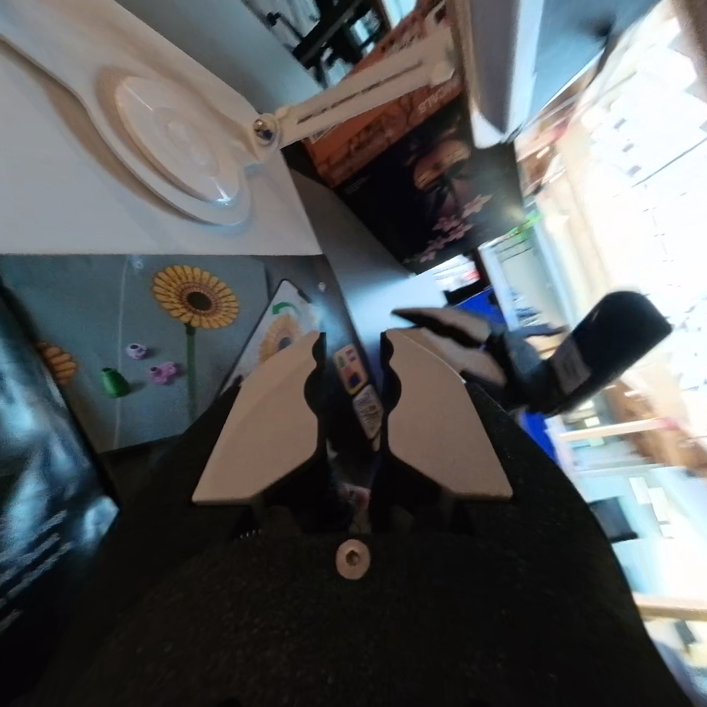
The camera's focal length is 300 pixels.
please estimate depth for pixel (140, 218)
5.1 in, roughly.

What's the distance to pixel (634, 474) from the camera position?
Close to 159.0 in.

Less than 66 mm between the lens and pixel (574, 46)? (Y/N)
N.

